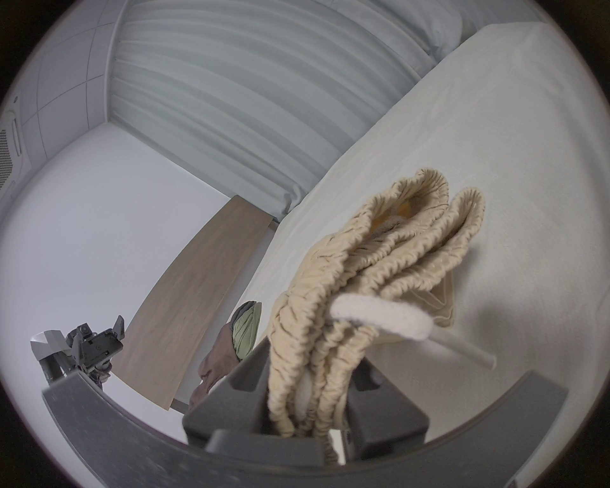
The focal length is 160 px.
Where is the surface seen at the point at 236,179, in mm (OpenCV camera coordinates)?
(-530, -508, 1190)

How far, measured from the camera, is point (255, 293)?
2.136 ft

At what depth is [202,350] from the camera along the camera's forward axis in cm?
71.2

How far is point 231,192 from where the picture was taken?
1276 millimetres

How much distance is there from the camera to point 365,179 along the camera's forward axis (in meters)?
0.374

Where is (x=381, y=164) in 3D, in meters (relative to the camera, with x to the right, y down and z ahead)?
(0.178, -0.185, 0.339)

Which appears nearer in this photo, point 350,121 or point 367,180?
point 367,180

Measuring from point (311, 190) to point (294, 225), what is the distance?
45.2 centimetres

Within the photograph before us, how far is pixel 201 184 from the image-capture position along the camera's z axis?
1258mm

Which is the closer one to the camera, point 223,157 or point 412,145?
point 412,145

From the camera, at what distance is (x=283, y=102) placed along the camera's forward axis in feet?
2.471

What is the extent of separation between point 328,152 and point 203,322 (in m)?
1.230

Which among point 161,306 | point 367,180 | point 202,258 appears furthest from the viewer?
point 202,258

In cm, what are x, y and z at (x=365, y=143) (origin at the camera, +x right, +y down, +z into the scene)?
(25.9, -42.7, 60.5)

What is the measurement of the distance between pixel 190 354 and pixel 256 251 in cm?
79.3

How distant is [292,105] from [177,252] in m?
1.152

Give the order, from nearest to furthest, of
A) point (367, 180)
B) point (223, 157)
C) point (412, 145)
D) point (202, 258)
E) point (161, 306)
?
point (412, 145) < point (367, 180) < point (161, 306) < point (202, 258) < point (223, 157)

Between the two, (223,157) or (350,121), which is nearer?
(350,121)

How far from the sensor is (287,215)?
129.8 cm

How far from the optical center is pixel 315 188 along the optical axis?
3.301ft

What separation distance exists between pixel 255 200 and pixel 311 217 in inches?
32.54

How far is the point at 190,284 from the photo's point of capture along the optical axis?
839mm

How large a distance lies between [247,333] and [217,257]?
748 mm
